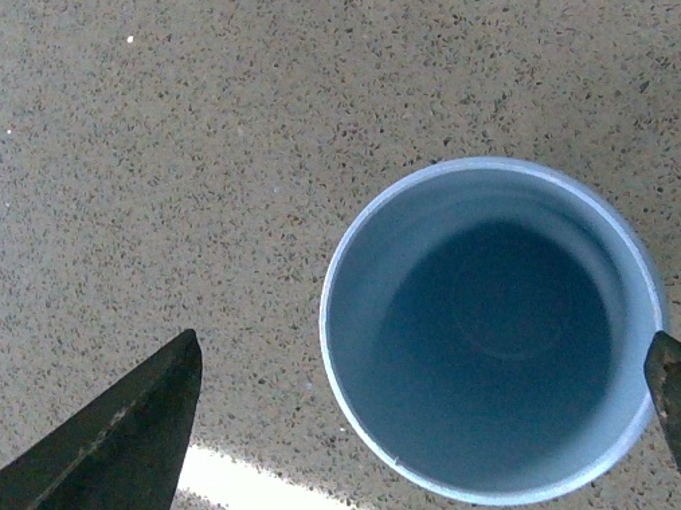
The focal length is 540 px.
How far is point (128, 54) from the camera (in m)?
0.292
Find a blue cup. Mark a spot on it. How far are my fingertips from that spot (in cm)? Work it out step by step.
Where the fingertips would meet: pixel (414, 350), depth ≈ 10.2 cm
Blue cup: pixel (494, 299), depth ≈ 21.9 cm
Forward = object depth - fingertip depth = 21.9 - 10.2 = 11.7 cm
Right of the fingertips ≈ 4.3 cm
Down from the fingertips ≈ 0.4 cm
Distance = sqrt(forward^2 + right^2 + down^2) = sqrt(11.7^2 + 4.3^2 + 0.4^2) = 12.5 cm
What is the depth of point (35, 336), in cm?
29.3
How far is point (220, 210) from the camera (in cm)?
26.4
